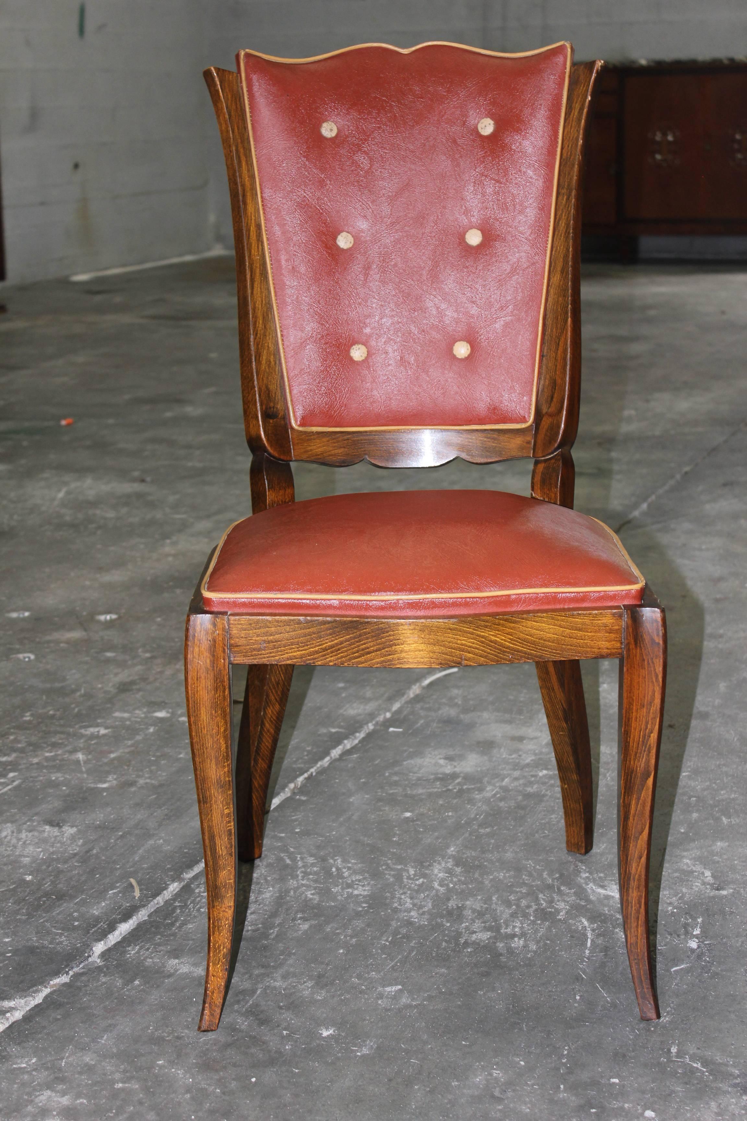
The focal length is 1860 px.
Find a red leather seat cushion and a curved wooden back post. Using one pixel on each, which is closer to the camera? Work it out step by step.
Red leather seat cushion: pixel (418, 557), depth ≈ 181.7 cm
Curved wooden back post: pixel (562, 311), depth ≈ 206.4 cm
Depths: 181.7 < 206.4
Closer: red leather seat cushion
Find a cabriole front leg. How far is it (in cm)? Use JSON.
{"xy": [638, 780], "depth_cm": 183.1}
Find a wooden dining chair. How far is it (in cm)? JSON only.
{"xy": [413, 379], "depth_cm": 212.0}
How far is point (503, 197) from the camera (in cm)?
206.2
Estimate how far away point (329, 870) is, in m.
2.14
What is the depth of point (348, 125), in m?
2.07
